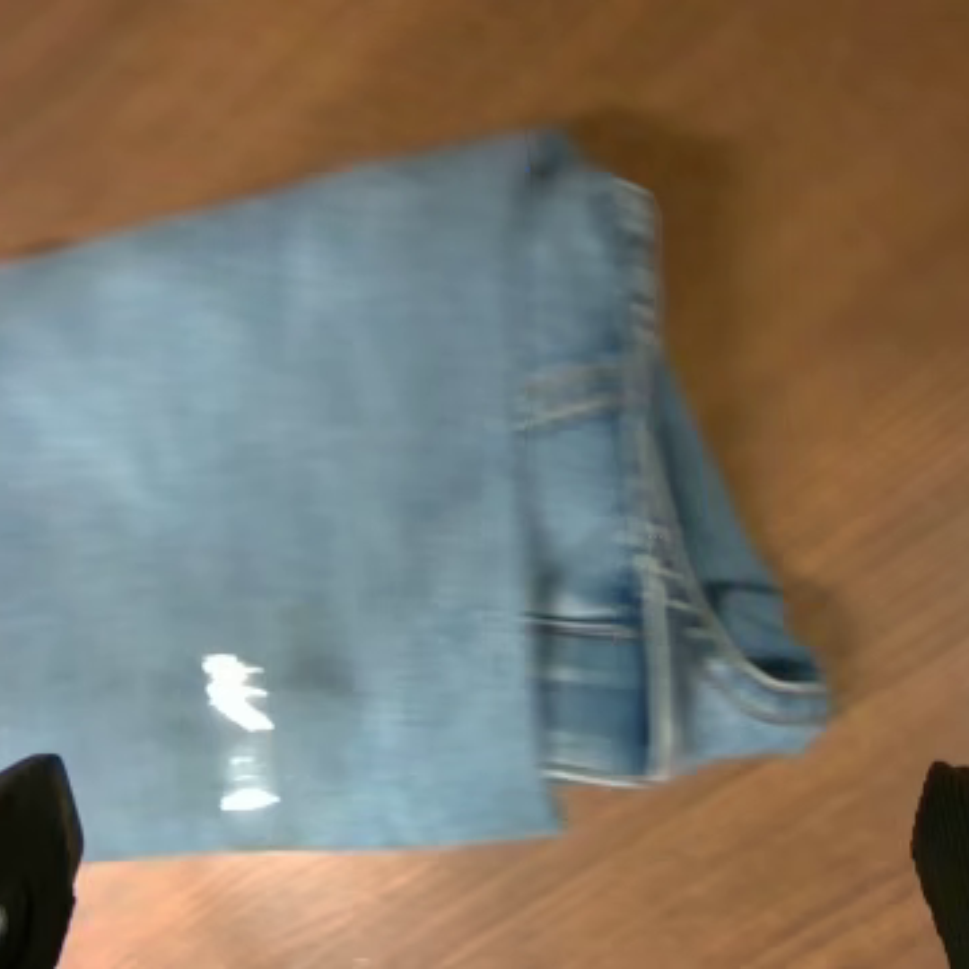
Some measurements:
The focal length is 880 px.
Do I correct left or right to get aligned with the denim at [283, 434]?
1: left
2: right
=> 1
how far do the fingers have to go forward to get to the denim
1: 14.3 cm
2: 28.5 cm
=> 1
